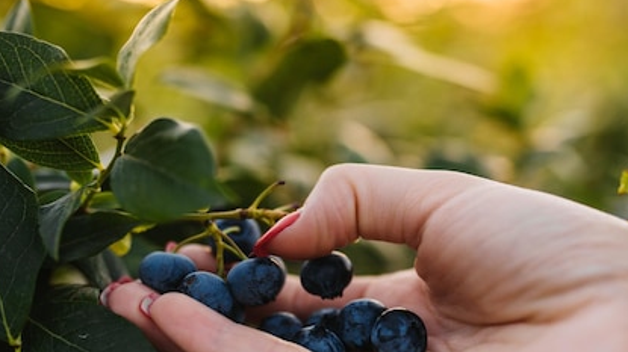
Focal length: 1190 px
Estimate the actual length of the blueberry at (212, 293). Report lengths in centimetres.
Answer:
~1.9 centimetres
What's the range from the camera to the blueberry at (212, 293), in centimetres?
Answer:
~32.1 centimetres
